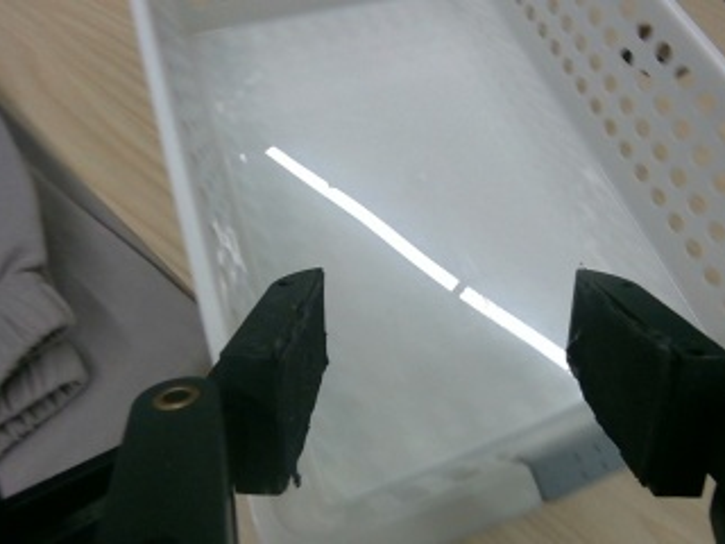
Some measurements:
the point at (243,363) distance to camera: 70 mm.
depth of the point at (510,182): 252 mm.
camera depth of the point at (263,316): 83 mm.
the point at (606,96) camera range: 244 mm.
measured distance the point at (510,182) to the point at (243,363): 213 mm.
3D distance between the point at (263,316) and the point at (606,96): 236 mm.
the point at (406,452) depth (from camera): 198 mm.
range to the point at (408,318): 222 mm.
